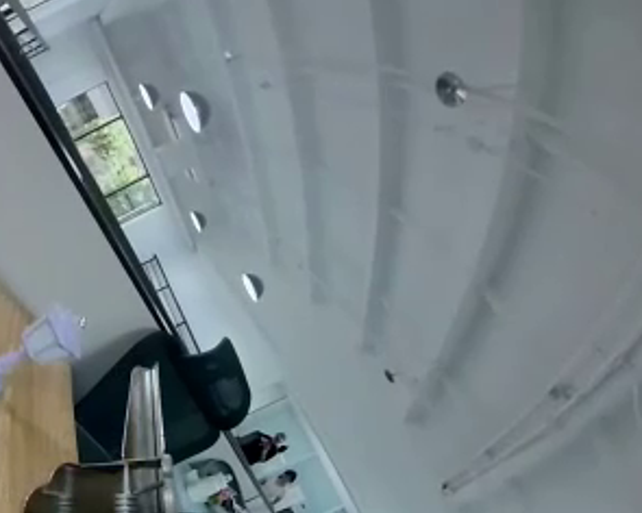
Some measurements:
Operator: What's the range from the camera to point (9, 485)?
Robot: 0.211 meters
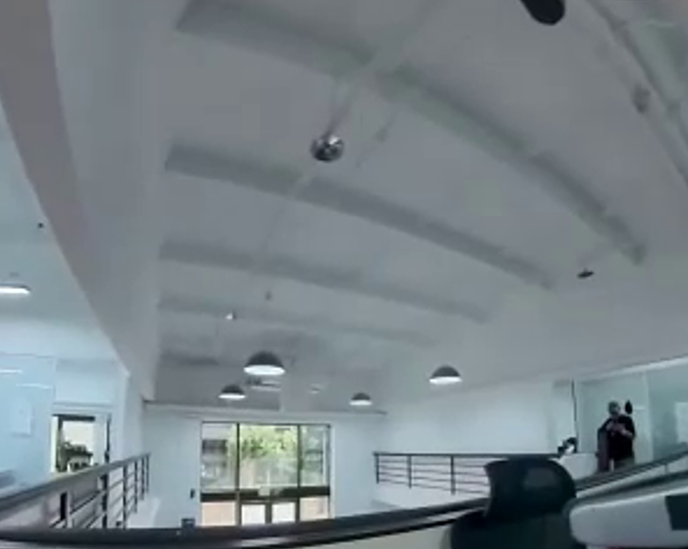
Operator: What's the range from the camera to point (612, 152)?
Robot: 2.924 meters
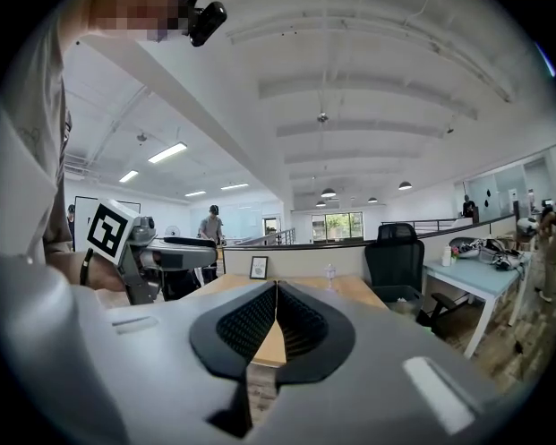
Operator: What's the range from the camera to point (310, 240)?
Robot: 6.092 meters
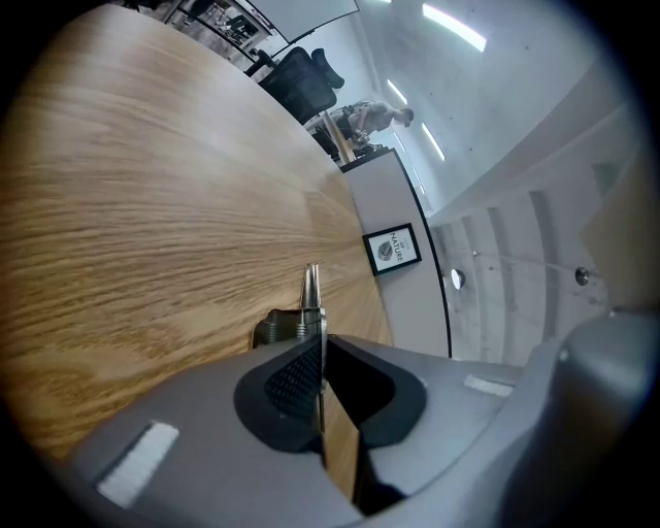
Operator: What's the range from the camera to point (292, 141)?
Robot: 0.250 meters
